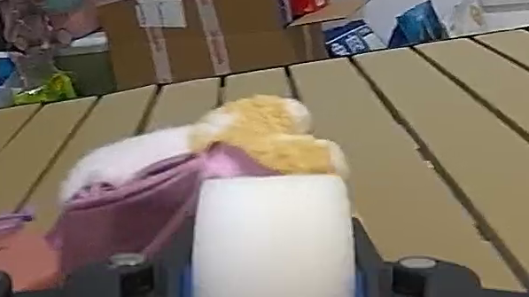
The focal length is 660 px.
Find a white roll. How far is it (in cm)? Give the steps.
Location: (272, 248)
Opposite edges: (193, 293), (354, 293)
Size in pixels = 354 - 193 = 161 px
Physical size ≈ 2.6 cm
Depth = focal length × physical size / size in pixels = 660 × 2.6 / 161 = 10.7 cm
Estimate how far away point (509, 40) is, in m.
0.58
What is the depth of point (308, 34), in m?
1.71
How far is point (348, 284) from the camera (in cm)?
10.3
